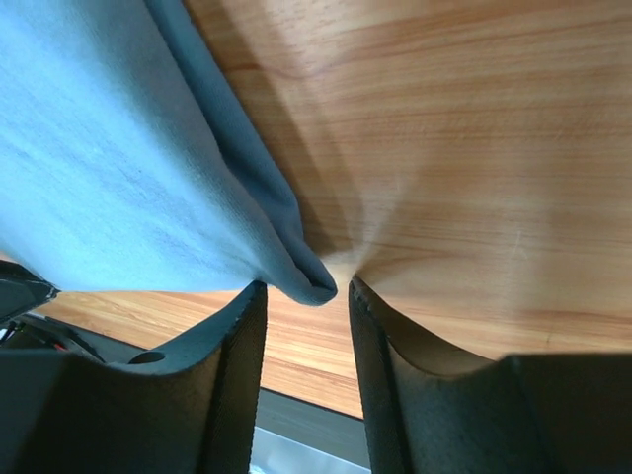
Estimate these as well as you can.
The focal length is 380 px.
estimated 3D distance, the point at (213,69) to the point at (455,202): 7.2cm.
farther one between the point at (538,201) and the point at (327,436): The point at (327,436).
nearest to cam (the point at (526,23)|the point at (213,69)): The point at (526,23).
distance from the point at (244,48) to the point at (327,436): 33.2cm.
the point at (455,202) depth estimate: 10.2cm.
